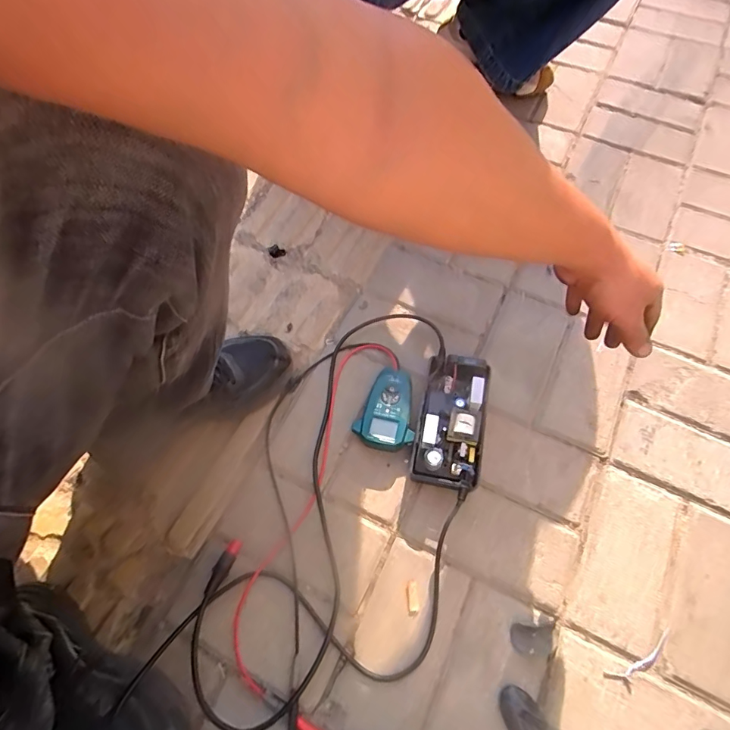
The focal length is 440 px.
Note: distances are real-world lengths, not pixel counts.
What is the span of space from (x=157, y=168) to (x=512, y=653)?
1.756 ft

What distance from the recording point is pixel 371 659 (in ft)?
1.52

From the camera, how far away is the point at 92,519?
544 mm

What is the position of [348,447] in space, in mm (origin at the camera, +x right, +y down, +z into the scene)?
(-21, 109, 575)

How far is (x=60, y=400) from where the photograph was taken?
0.28 metres

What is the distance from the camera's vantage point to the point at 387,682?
1.495 ft

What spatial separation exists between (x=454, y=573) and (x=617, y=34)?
1.11 m

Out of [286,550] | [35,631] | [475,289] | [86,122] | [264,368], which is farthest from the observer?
[475,289]

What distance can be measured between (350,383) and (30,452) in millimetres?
379

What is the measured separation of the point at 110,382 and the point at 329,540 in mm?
327

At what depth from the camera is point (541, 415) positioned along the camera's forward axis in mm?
574

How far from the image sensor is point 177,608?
0.49 m

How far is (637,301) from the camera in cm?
36.1

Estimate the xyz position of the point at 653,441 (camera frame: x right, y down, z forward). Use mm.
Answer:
(368, 97, 558)

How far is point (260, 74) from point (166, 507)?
516 millimetres

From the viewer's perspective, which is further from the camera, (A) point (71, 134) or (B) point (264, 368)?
(B) point (264, 368)

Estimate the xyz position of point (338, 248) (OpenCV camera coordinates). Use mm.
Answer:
(-43, -192, 718)

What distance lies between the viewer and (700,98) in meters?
0.83

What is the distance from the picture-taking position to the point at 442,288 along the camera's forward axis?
66.8 cm

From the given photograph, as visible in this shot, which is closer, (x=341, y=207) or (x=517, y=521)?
(x=341, y=207)

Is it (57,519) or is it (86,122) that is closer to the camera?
(86,122)

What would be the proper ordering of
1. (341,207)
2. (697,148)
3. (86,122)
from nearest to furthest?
(86,122)
(341,207)
(697,148)

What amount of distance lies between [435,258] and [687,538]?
19.25 inches
